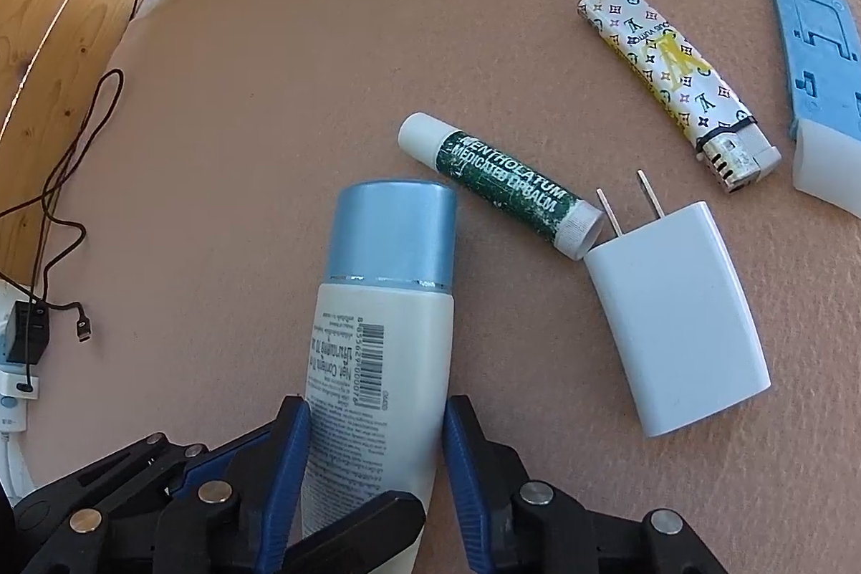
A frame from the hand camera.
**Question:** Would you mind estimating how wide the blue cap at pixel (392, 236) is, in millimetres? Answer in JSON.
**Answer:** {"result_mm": 34}

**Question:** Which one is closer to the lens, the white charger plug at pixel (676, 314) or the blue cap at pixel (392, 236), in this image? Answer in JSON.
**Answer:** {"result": "white charger plug"}

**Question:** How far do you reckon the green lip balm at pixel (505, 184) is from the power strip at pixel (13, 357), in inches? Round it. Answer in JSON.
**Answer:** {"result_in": 18}

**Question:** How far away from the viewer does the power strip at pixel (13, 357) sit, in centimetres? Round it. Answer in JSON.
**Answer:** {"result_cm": 33}

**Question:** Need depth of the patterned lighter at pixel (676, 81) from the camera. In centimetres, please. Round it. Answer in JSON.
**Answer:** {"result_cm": 9}

